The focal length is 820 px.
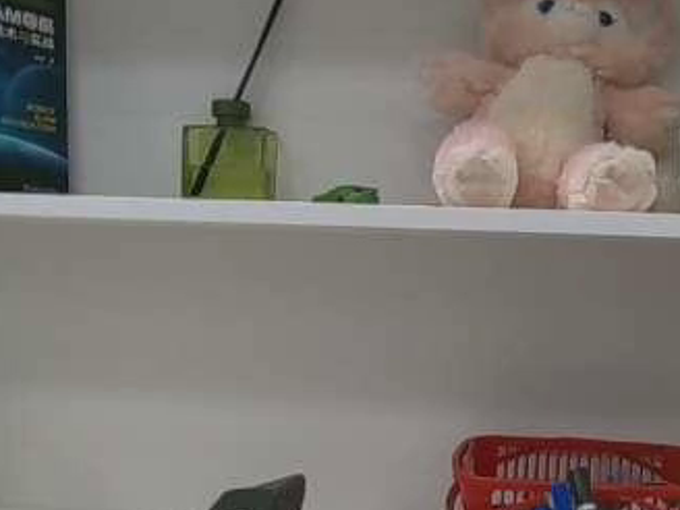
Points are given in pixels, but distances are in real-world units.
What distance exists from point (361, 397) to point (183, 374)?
0.666 feet

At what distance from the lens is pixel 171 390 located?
0.941 metres

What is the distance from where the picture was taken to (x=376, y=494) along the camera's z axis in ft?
2.915

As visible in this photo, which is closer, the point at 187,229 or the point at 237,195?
the point at 187,229

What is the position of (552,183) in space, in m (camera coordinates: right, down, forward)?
(0.189, -0.064, 0.716)

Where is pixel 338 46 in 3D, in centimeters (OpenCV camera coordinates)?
(0.1, -22.3, 90.2)

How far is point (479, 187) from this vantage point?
667 mm

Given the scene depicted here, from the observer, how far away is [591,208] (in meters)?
0.649

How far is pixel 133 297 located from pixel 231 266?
11.8 cm

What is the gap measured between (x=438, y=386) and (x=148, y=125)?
0.430 meters

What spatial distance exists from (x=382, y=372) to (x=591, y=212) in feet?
1.084

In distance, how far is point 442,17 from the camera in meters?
0.877

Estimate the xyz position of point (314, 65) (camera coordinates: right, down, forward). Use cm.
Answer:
(-2.6, -20.4, 90.8)

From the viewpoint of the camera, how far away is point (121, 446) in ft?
3.129

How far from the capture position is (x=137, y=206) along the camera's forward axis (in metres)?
0.669

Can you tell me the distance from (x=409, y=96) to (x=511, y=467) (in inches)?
16.20

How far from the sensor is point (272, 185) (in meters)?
0.899

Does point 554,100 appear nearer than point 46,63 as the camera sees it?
Yes

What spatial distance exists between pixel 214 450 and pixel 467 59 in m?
0.505

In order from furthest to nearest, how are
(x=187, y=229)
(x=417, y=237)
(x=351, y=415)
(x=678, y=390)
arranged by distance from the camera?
(x=351, y=415) → (x=678, y=390) → (x=187, y=229) → (x=417, y=237)

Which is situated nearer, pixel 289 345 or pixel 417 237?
pixel 417 237

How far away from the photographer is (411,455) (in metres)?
0.881

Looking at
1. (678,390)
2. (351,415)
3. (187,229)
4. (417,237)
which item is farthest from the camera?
(351,415)
